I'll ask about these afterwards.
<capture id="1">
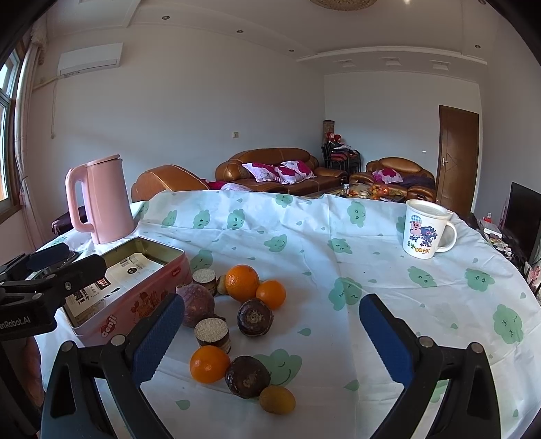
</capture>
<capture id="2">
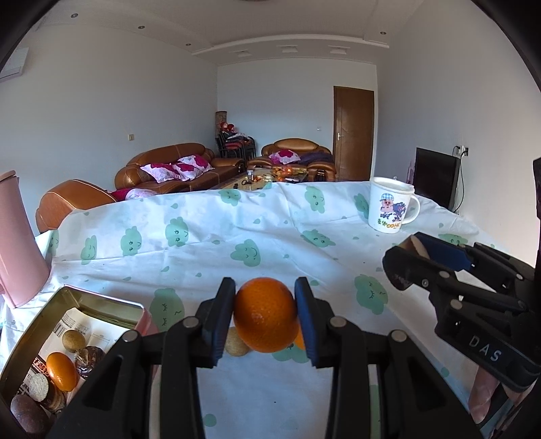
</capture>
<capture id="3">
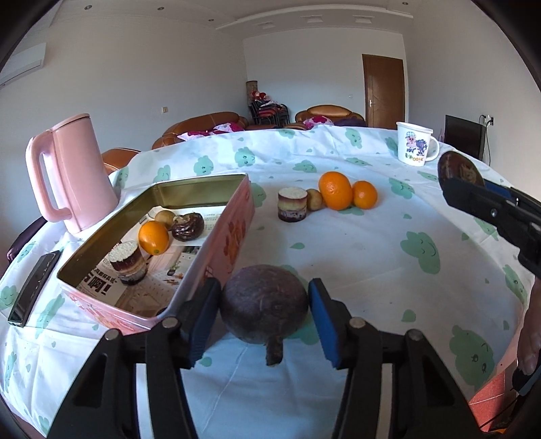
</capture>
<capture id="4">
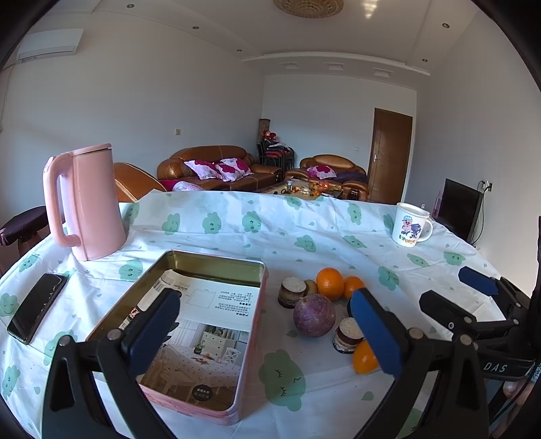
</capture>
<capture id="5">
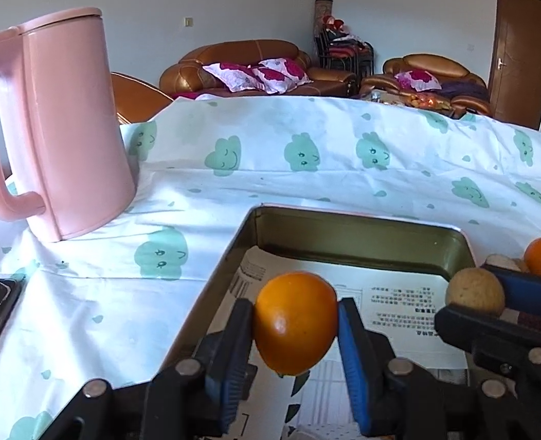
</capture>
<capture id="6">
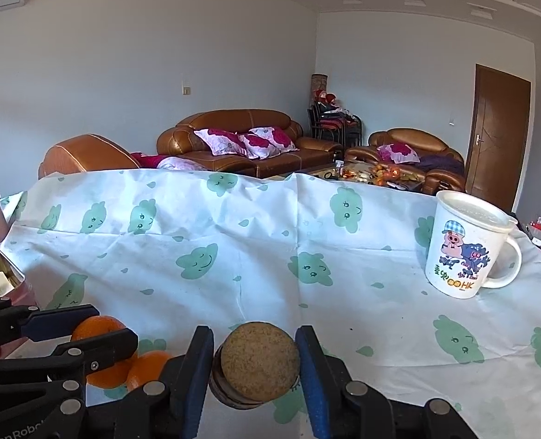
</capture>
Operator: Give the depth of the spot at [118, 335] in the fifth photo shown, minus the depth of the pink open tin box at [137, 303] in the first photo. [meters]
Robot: -0.031
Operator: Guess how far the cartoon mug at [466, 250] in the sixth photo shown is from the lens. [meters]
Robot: 0.234
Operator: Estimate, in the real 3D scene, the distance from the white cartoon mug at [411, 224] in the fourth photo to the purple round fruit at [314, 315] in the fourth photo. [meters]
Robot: 0.398
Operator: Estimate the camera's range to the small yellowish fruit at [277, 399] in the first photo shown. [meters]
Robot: 0.116
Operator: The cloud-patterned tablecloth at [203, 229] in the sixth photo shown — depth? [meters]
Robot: 0.367
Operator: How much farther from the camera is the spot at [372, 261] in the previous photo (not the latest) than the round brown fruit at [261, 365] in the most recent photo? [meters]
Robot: 0.127
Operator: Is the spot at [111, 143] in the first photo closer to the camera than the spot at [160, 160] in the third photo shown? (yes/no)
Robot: No
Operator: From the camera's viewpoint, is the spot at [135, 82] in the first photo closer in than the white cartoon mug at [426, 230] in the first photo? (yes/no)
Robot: No
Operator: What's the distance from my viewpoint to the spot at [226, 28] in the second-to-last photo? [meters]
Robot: 2.784
